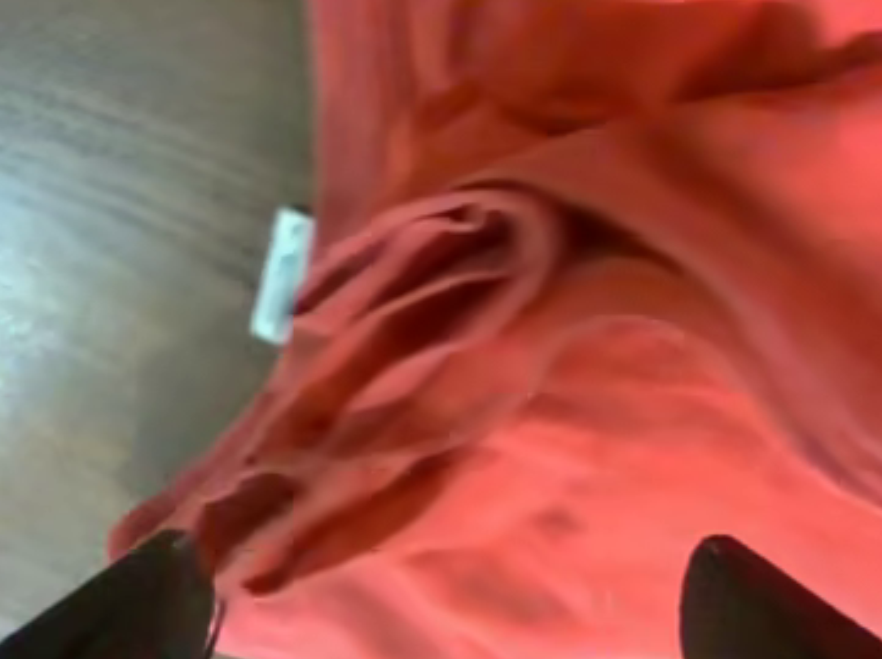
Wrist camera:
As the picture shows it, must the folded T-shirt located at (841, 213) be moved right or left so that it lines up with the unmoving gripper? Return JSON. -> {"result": "left"}
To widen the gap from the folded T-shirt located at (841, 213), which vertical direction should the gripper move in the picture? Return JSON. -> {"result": "down"}
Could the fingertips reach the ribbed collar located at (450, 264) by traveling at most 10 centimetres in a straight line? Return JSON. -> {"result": true}
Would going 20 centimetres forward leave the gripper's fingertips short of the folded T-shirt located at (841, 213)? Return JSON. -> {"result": false}
